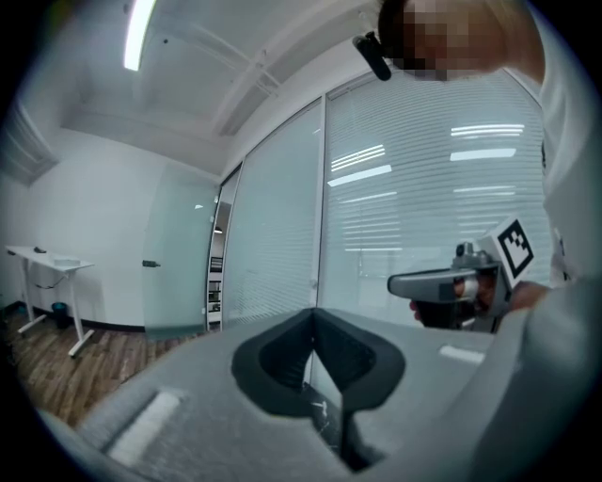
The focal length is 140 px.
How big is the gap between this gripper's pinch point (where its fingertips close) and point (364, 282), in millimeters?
403

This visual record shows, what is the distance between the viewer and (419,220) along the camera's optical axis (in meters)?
0.370

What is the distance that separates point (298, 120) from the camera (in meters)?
0.866

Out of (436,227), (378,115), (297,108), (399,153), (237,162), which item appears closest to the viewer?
(436,227)

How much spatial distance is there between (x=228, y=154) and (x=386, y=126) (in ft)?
8.369

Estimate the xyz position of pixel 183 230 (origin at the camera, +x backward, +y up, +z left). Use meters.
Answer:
(-1.589, 0.122, 1.651)

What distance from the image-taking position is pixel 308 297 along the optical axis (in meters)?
0.569

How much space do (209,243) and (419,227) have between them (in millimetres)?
2344

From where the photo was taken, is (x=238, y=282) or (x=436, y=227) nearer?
(x=436, y=227)

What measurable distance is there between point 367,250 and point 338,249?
0.110 meters

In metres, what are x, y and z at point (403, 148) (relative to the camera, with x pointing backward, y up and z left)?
(-0.416, 0.340, -0.366)

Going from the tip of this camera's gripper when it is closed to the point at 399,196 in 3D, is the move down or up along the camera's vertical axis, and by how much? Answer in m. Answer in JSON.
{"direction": "up", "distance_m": 0.198}

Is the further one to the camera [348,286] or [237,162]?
[237,162]

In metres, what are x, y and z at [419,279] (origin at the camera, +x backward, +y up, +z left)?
(-0.134, -0.046, -0.132)

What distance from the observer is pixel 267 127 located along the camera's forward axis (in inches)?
45.08

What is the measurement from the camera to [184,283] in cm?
156.2

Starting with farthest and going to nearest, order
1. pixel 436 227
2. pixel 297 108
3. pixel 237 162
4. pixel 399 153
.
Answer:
pixel 237 162, pixel 297 108, pixel 399 153, pixel 436 227

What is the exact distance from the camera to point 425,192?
36.2cm

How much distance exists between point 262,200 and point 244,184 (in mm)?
476

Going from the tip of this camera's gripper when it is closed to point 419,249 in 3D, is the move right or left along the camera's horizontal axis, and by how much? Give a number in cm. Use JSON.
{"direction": "right", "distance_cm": 33.5}

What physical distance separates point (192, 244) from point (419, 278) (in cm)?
230.7

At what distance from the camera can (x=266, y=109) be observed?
4.455 ft

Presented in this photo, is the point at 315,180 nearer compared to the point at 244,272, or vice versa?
the point at 315,180

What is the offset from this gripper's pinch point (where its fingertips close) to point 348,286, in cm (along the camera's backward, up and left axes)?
(-37.2, -11.7, -14.7)

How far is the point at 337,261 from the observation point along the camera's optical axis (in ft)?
1.718

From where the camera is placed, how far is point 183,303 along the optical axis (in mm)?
1515

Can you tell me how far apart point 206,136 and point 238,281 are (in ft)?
8.472
